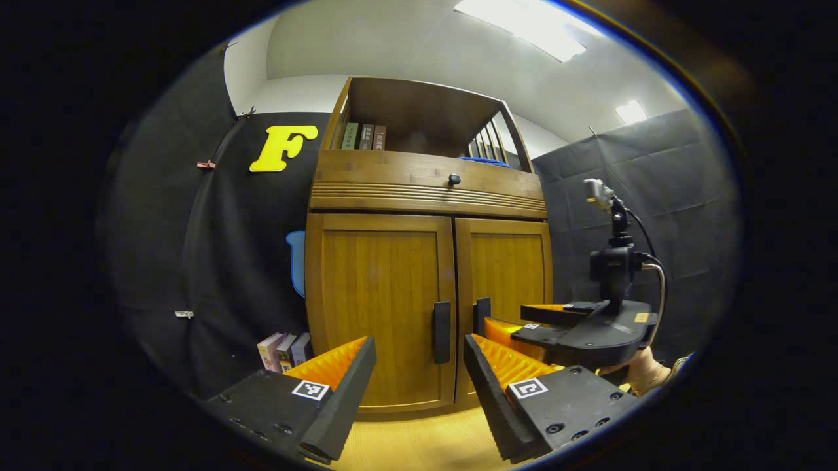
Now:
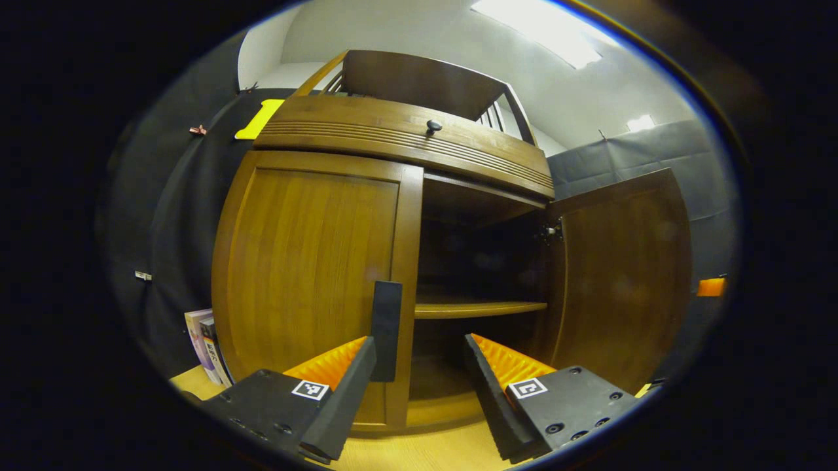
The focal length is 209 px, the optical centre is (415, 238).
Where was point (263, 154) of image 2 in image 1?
[324, 216]
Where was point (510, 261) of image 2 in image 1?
hidden
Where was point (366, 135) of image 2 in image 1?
[404, 194]
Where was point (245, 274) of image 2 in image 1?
[338, 311]
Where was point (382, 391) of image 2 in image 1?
[437, 371]
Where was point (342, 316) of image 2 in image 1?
[411, 326]
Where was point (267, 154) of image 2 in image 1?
[328, 216]
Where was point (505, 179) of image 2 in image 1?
[509, 213]
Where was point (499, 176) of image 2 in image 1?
[505, 212]
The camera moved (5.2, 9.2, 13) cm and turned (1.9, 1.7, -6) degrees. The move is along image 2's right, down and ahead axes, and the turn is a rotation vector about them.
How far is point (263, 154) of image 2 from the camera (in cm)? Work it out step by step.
Same point in image 1: (324, 216)
Lens distortion: too large to triangulate
Depth by eye ~ 22.6 cm
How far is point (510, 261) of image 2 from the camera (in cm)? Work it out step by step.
Same point in image 1: hidden, so can't triangulate
Depth by eye ~ 49.6 cm
